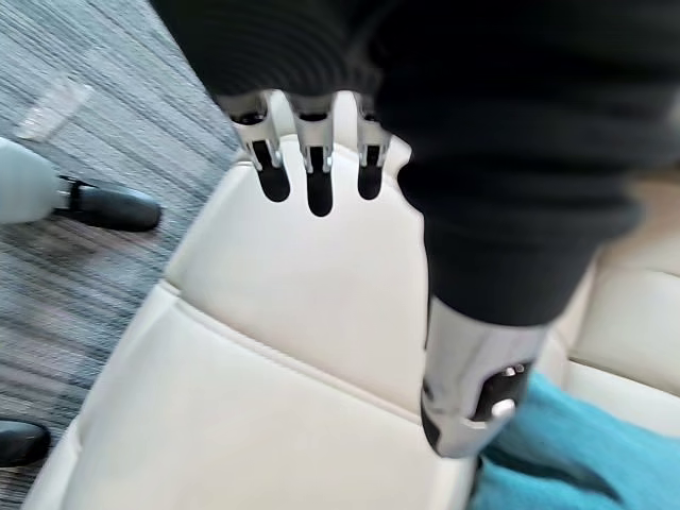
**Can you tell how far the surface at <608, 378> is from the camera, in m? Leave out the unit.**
0.548

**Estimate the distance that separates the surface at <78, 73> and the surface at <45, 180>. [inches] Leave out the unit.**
8.0

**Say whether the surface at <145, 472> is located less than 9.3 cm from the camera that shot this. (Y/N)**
N

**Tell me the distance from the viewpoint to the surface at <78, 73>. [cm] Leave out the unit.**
50.4

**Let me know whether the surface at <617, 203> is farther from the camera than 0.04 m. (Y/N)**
Y

